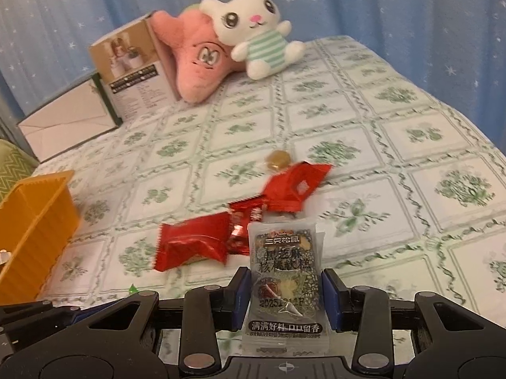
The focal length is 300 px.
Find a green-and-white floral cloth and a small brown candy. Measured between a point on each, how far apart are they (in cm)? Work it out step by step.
Green-and-white floral cloth: pixel (418, 206), depth ≈ 22.6 cm
Small brown candy: pixel (278, 159), depth ≈ 30.0 cm
Difference in the image plane ≈ 12.4 cm
Depth difference = 30.0 − 22.6 = 7.4 cm
Total distance = √(difference in the image plane² + depth difference²) = √(12.4² + 7.4²) = 14.4 cm
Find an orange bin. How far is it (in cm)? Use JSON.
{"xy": [35, 220], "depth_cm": 24.3}
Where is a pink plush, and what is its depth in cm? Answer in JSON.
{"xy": [203, 60], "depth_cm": 47.8}
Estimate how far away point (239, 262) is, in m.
0.230
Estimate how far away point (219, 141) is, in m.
0.363
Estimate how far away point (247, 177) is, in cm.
30.5
